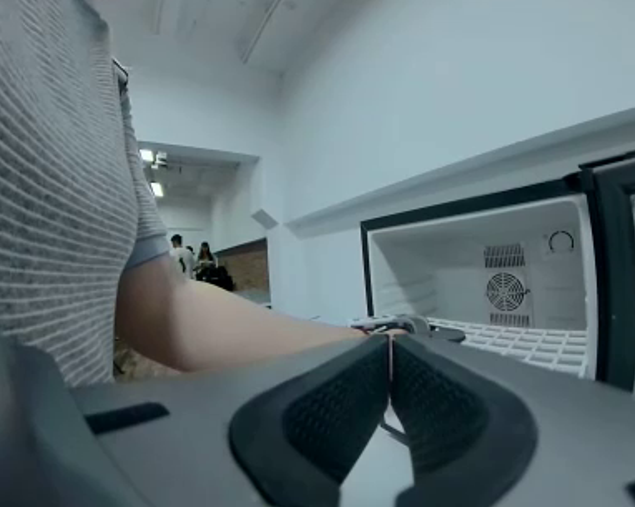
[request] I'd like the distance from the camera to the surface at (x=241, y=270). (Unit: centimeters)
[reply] 410.8
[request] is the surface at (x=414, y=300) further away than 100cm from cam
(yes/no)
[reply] No
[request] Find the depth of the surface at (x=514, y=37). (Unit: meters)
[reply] 0.523
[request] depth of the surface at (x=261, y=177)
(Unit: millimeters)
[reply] 2320
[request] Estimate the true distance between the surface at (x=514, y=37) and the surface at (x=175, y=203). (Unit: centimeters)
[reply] 576.7
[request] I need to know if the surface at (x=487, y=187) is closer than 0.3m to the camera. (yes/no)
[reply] No
